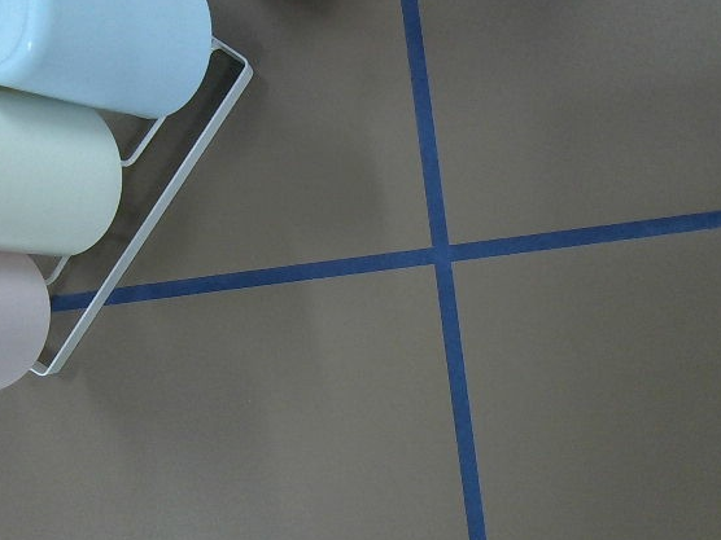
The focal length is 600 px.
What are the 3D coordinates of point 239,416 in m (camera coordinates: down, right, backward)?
(0.089, -0.074, -0.363)

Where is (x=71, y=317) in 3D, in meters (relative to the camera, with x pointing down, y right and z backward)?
(0.030, -0.179, -0.369)

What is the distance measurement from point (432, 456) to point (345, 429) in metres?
0.054

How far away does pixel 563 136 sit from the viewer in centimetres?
35.9

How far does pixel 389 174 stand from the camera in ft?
1.192

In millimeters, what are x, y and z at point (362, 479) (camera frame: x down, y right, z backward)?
(126, 1, -357)

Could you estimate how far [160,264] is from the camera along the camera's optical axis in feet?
1.209

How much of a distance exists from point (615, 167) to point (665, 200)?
0.034 meters

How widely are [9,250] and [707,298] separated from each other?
0.366 meters

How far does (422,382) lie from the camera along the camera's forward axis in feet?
1.174

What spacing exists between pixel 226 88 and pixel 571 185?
0.212m

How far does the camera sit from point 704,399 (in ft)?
1.146

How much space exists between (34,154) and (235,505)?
0.230 meters

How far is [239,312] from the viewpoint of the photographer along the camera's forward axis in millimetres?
365

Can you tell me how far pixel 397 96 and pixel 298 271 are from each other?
120 mm

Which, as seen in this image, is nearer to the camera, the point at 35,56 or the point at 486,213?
the point at 35,56

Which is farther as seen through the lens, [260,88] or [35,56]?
[260,88]

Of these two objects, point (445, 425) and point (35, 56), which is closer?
point (35, 56)

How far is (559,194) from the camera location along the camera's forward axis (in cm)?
35.8

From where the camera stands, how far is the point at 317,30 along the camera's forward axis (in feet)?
1.211

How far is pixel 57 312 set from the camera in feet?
1.213
